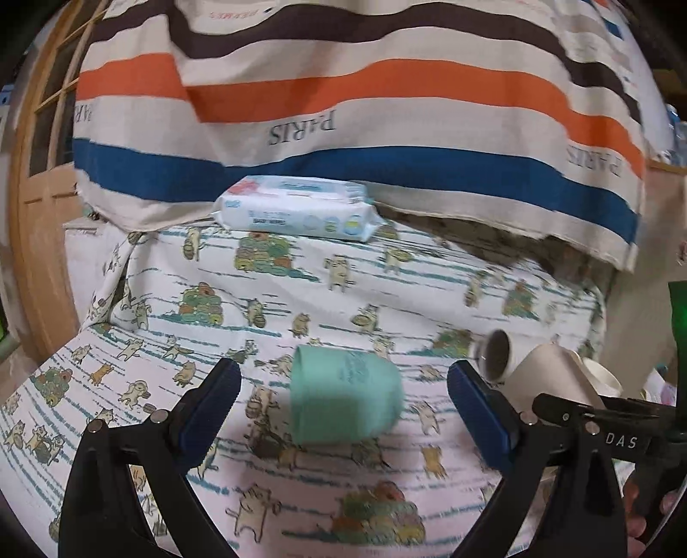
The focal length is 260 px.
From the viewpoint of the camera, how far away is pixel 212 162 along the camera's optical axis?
0.323m

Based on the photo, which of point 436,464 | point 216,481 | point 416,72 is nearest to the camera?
point 216,481

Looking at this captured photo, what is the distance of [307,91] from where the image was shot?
0.314m

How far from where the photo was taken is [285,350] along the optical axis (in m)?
0.343

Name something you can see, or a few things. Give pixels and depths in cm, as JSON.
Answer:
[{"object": "striped cloth", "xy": [344, 107], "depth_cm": 31.6}, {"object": "teal cup", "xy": [344, 397], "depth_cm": 18.6}, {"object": "baby wipes pack", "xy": [296, 213], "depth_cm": 30.2}]

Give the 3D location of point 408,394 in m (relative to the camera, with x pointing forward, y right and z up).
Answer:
(0.299, 0.081, -0.132)

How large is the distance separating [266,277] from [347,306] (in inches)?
4.43

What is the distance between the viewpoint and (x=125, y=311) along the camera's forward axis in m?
0.298

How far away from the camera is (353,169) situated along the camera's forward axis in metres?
0.365

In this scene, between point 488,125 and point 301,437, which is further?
point 488,125

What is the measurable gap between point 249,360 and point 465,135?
16.71 inches

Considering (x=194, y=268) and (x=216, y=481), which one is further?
(x=194, y=268)

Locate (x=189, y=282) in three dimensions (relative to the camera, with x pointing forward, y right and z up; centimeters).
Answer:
(33.3, -21.7, 0.6)

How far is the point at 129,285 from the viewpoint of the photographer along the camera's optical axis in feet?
0.948

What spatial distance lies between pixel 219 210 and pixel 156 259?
5.14 inches

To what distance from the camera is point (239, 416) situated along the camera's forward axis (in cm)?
22.7

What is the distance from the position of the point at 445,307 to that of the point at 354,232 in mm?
165

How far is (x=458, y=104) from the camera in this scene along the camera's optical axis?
0.278 m
